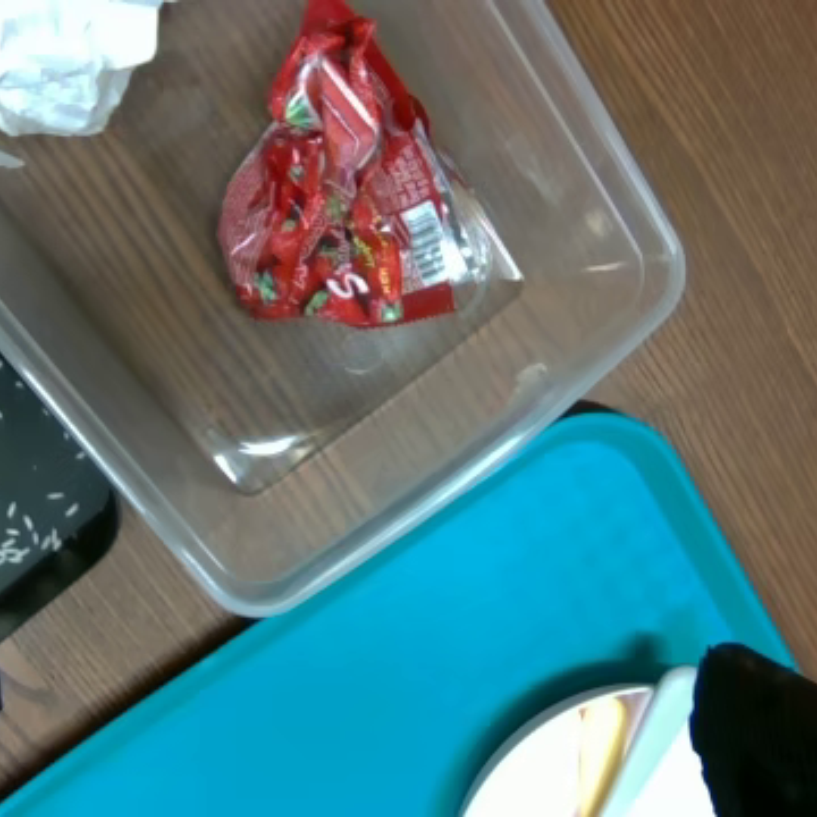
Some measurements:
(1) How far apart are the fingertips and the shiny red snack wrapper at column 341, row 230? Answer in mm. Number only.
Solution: 219
